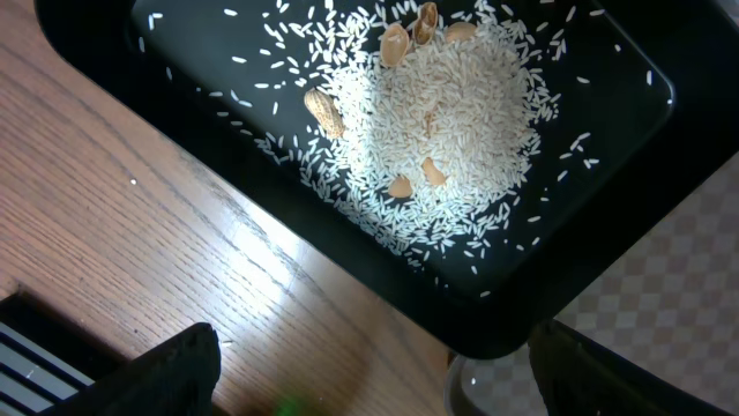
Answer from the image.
Please report the distance between the lens and the surface at (315, 329). [inches] Return JSON.
Answer:
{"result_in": 9.5}
Please report the distance between the lens and the surface at (83, 322). [inches] Return JSON.
Answer:
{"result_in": 9.5}
Please report the distance between the lens and the surface at (301, 54). [inches] Return JSON.
Answer:
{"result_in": 7.5}
Please report the distance between the lens and the surface at (491, 82). [inches] Return JSON.
Answer:
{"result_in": 7.5}
Please report the distance between the lens and the surface at (540, 45). [inches] Return JSON.
Answer:
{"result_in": 7.4}
Please report the distance between the lens and the surface at (389, 82). [inches] Return JSON.
Answer:
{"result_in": 7.6}
